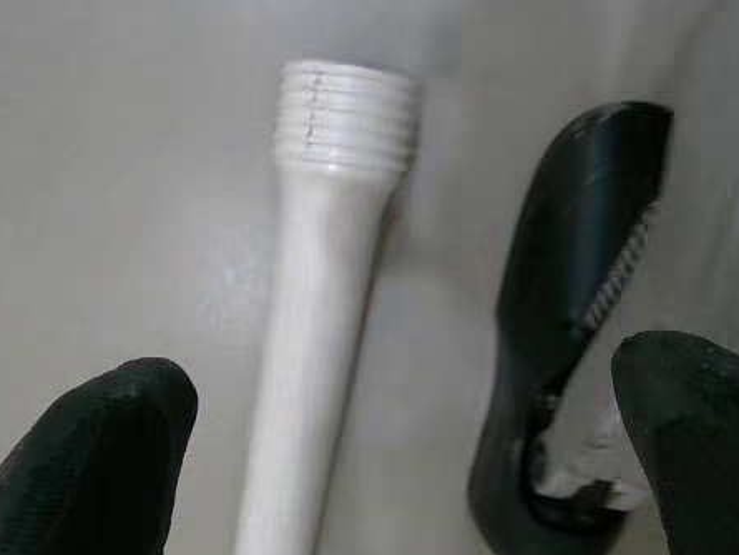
Q: From this vantage point, how far off is pixel x=145, y=472, in millimetres? Answer in a sentence.
A: The range from the camera to pixel x=145, y=472 is 80 millimeters.
Q: Order pixel x=668, y=452 and pixel x=397, y=276 by distance to the camera: which is closest? Answer in a sentence.
A: Checking pixel x=668, y=452 against pixel x=397, y=276, the one with less depth is pixel x=668, y=452.
Q: depth from camera for pixel x=660, y=339
Measure in millimetres. Answer in a sentence.
A: The camera is separated from pixel x=660, y=339 by 99 millimeters.
Q: Pixel x=128, y=366 is further than pixel x=75, y=525 by how much, in millimetres? Answer in a sentence.
A: The extra depth of pixel x=128, y=366 over pixel x=75, y=525 is 29 millimeters.
